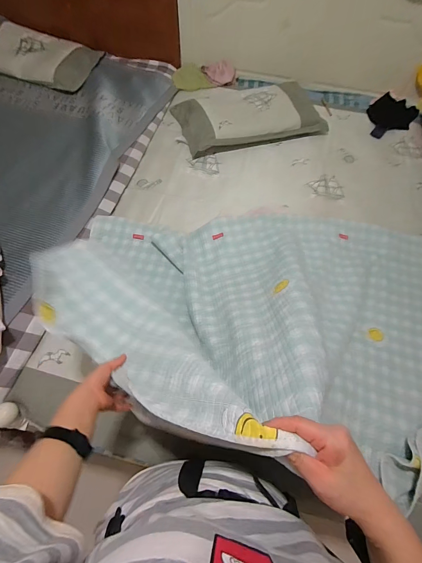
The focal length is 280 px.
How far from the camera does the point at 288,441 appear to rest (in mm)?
306

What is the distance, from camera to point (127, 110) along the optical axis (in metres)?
1.516

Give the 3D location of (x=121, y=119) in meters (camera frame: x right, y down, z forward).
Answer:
(-0.472, -0.856, 1.473)

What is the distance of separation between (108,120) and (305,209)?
1087mm

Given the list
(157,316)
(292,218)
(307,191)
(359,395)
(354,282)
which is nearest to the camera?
(157,316)

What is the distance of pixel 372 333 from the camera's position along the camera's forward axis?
0.966 meters

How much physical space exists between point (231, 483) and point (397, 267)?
107.2 cm

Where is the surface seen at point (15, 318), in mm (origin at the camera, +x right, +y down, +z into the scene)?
(-670, 126, 953)

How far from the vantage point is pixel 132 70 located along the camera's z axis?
1688mm

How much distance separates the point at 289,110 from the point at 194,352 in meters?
1.465

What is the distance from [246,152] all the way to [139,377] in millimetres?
1270

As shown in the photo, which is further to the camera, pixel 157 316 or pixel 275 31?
pixel 275 31

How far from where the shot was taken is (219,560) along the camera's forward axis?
214mm

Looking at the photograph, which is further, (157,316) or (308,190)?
(308,190)

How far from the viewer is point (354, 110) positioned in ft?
5.375

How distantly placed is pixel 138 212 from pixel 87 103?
814 millimetres

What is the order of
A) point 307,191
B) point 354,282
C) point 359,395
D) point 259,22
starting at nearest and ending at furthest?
point 359,395 → point 354,282 → point 307,191 → point 259,22

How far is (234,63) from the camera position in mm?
1682

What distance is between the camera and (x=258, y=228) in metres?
1.099

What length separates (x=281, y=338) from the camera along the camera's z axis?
0.592 m

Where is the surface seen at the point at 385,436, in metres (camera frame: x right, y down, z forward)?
(0.482, 0.429, 0.770)

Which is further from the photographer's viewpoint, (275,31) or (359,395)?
(275,31)

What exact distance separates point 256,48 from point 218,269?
143.9 cm
